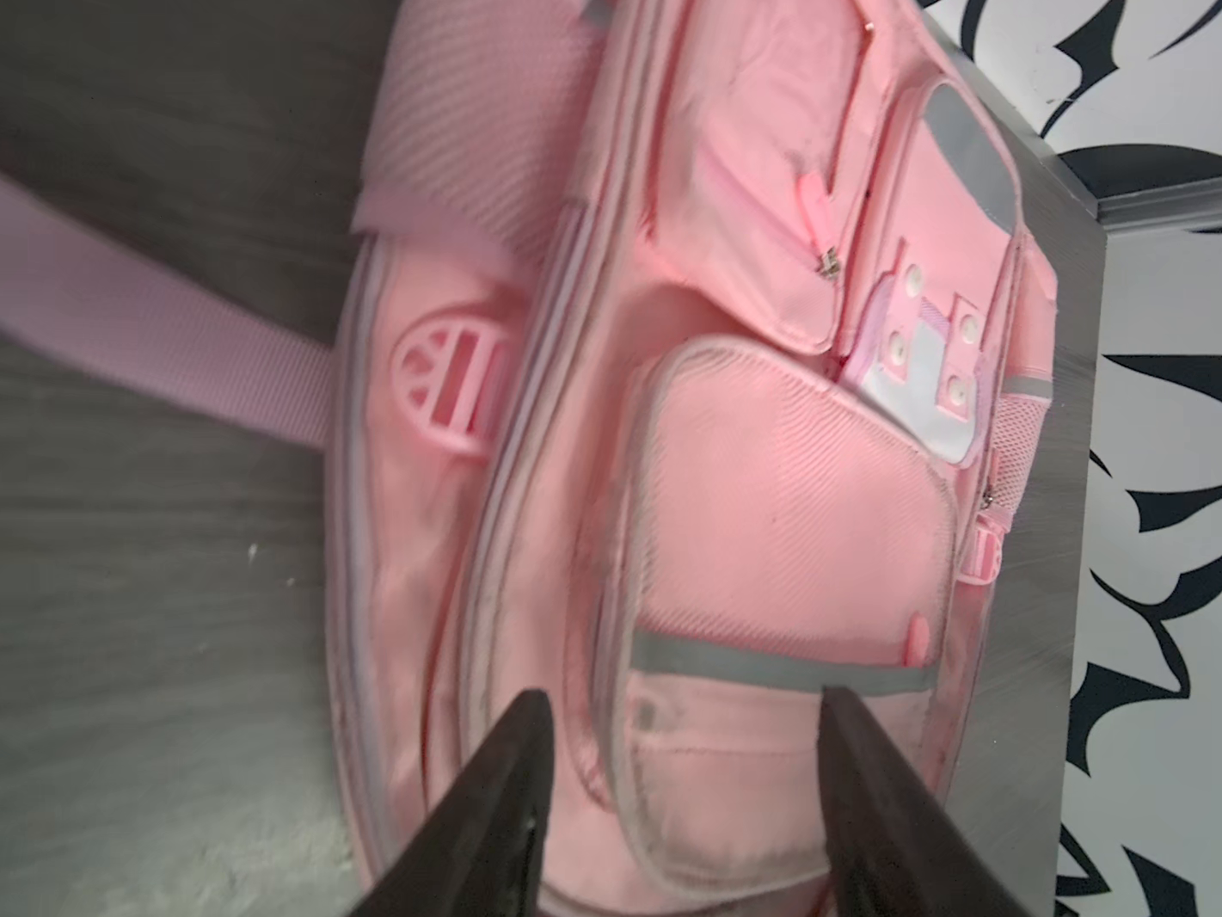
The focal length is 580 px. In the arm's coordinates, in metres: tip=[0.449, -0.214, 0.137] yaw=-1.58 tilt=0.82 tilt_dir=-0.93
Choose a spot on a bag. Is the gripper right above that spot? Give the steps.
Bag: pixel (774, 439)
Going straight down, the gripper lands at: (503, 617)
Offset right in the image ~ 0.094 m
Offset up in the image ~ 0.038 m
Image right, in the arm's axes = (cos(yaw), sin(yaw)) = (cos(-1.58), sin(-1.58)) = (-0.009, -1.000)
Image up, in the arm's axes = (-sin(yaw), cos(yaw)) = (1.000, -0.009)
Move = offset right * image right + offset up * image up = 0.094 * (-0.009, -1.000) + 0.038 * (1.000, -0.009) = (0.037, -0.094) m
New position = tip + move = (0.449, -0.214) + (0.037, -0.094) = (0.486, -0.308) m
Distance to move = sqrt(0.037**2 + (-0.094)**2) = 0.101 m
Lined up (within 0.02 m)? 0.101 >= 0.02, so no
